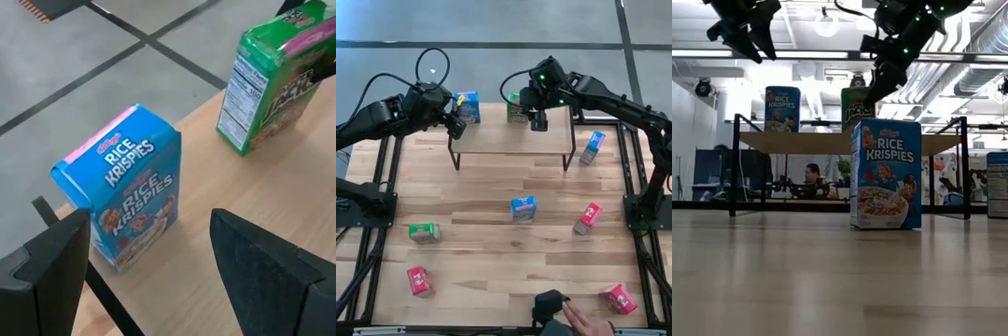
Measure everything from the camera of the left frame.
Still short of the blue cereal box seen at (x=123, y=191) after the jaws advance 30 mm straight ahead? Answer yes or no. Yes
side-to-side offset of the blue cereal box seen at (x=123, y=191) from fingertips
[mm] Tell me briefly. Just about 12 mm to the left.
